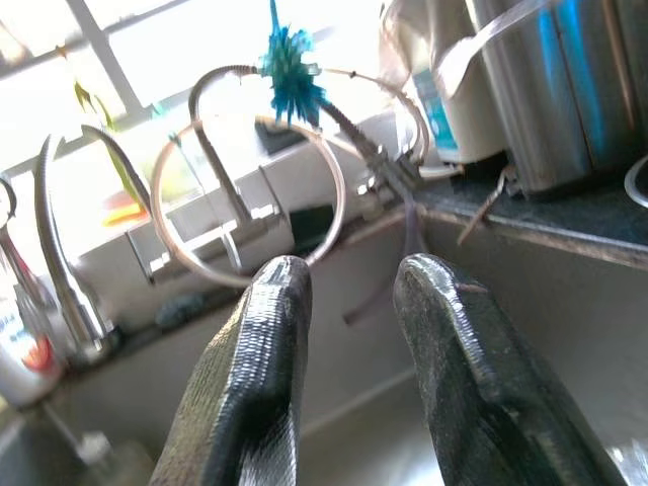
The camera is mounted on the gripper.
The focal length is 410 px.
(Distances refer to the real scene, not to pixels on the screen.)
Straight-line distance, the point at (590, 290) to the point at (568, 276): 1.9 centimeters.
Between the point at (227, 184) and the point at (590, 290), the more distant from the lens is the point at (227, 184).
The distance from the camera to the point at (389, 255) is 54.6 centimeters.
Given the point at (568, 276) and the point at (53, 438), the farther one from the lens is the point at (53, 438).
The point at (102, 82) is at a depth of 51.6 centimeters.
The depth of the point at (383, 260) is 54.6 centimeters.
